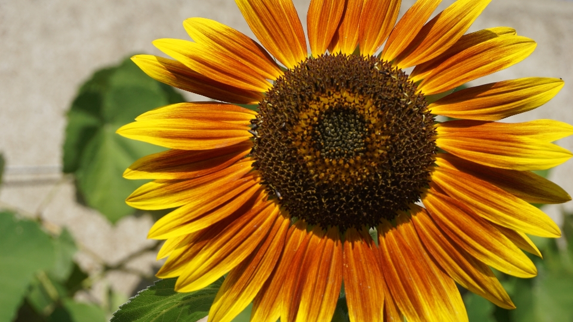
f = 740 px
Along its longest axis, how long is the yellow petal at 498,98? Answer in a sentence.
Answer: The overall length of the yellow petal at 498,98 works out to 4.5cm.
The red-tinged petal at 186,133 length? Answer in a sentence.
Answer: Tip to tip, the red-tinged petal at 186,133 measures about 4.5cm.
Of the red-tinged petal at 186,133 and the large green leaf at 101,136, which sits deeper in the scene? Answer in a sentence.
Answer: Ranking the red-tinged petal at 186,133 and the large green leaf at 101,136 by depth, the farther comes out as the large green leaf.
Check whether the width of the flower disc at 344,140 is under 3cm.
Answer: Nope.
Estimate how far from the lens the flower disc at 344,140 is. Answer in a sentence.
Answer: The flower disc at 344,140 is at a depth of 25.3cm.
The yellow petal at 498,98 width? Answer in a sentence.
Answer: Measured across, the yellow petal at 498,98 comes to 1.2cm.
